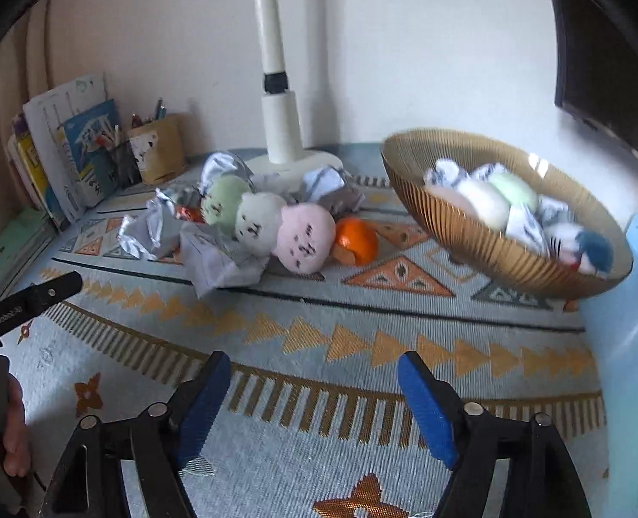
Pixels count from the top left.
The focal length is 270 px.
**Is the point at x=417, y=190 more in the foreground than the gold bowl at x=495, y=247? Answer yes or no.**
no

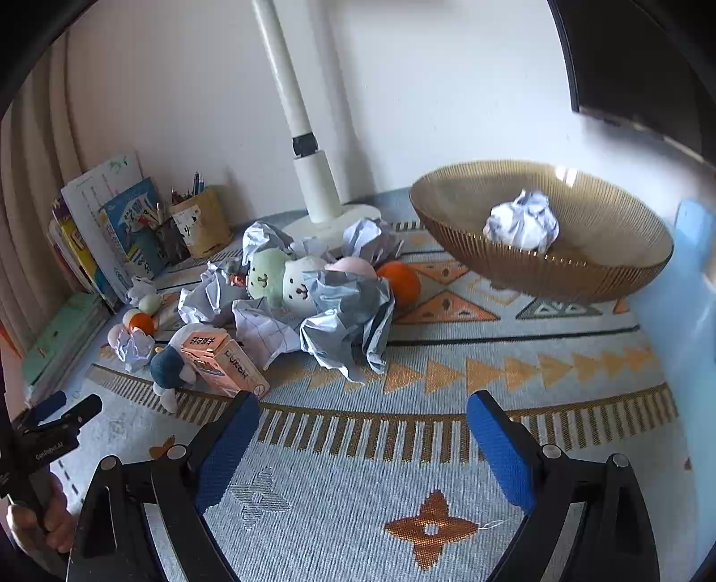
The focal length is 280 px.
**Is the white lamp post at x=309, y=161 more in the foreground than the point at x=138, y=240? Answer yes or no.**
yes

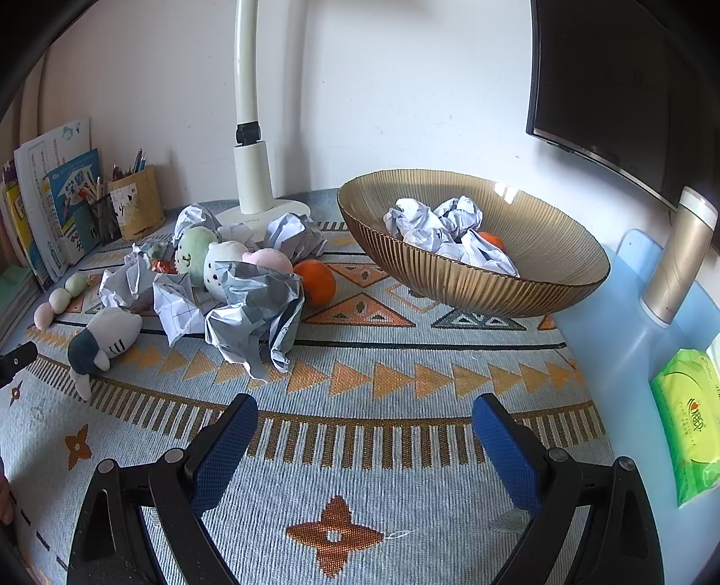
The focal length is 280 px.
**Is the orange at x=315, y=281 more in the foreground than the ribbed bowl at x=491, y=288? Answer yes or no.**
no

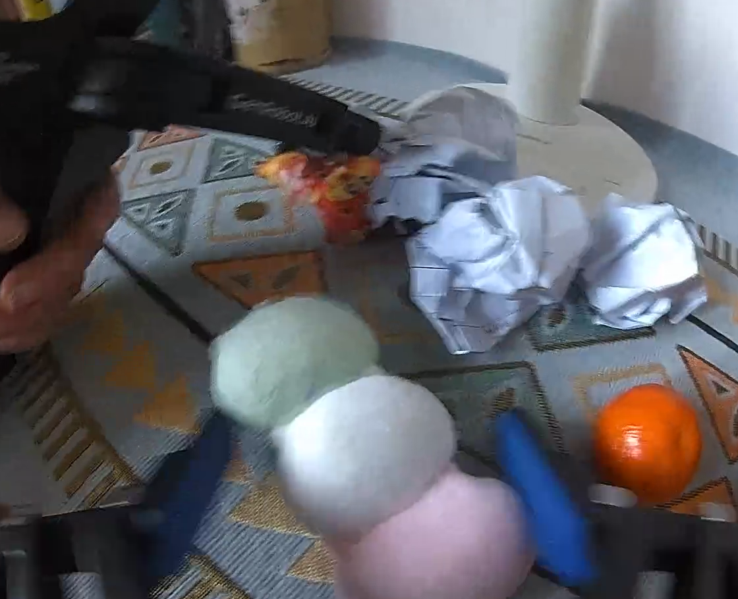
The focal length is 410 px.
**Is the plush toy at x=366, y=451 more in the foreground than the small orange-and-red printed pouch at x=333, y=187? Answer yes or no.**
yes

